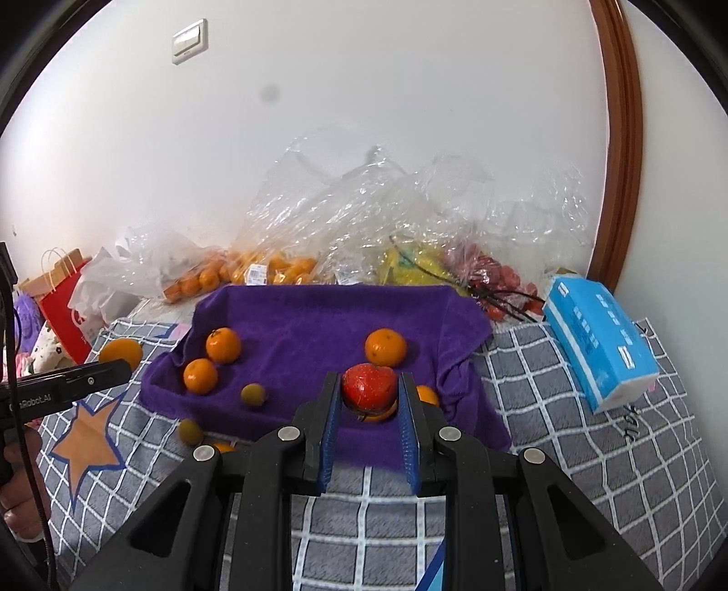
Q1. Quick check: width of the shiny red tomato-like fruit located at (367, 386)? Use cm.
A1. 2.2 centimeters or so.

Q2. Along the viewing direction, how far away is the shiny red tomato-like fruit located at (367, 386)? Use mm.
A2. The shiny red tomato-like fruit located at (367, 386) sits about 108 millimeters away.

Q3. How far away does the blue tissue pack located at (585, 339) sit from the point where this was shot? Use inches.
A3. That's 8.8 inches.

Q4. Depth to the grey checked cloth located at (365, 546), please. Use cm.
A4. Maybe 14.6 centimeters.

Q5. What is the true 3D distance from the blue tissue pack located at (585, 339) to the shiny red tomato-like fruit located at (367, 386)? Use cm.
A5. About 24.9 centimeters apart.

